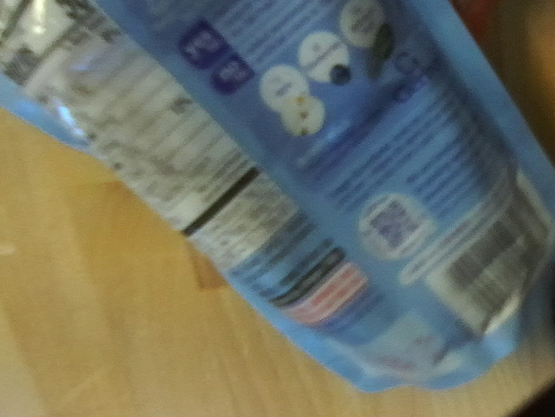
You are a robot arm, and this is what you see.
viewer distance to the blue pouch located at (291, 142): 143mm
the point at (295, 61) depth (from camera): 137mm
distance camera to the point at (334, 57): 138mm
depth of the point at (125, 236): 204mm
the point at (416, 394) vs the point at (444, 2) nearer: the point at (444, 2)
the point at (192, 73) z-depth: 138mm
